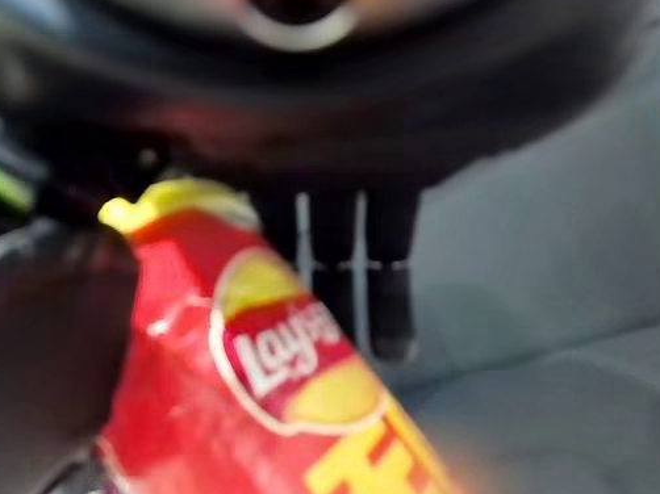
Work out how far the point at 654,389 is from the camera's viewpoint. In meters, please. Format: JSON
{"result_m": 0.265}
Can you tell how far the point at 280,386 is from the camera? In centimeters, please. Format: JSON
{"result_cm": 8.1}
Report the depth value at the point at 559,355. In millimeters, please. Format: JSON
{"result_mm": 370}
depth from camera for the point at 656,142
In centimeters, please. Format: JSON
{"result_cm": 32.5}
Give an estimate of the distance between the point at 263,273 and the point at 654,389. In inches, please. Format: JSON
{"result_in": 11.9}
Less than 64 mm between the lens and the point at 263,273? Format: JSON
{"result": false}
